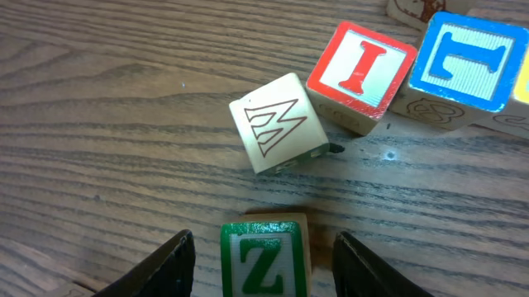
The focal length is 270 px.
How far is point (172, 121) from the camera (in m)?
0.14
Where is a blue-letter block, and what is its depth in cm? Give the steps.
Position in the image: (458, 86)
Endpoints: (441, 126), (479, 19)
Apparent span = √((479 - 441)² + (126 - 19)²) = 114 px
Real span ≈ 4.0 cm
Depth = focal length × real span / apparent span = 270 × 4.0 / 114 = 9.5 cm
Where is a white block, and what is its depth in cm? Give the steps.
Position in the image: (283, 136)
Endpoints: (243, 140), (314, 110)
Apparent span = √((314 - 243)² + (140 - 110)²) = 77 px
Real span ≈ 2.8 cm
Depth = focal length × real span / apparent span = 270 × 2.8 / 77 = 9.8 cm
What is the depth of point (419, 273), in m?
0.11
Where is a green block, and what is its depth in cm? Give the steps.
Position in the image: (265, 256)
Endpoints: (222, 259), (308, 254)
Apparent span = √((308 - 222)² + (259 - 254)²) = 86 px
Real span ≈ 3.1 cm
Depth = focal length × real span / apparent span = 270 × 3.1 / 86 = 9.7 cm
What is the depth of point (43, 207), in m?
0.15
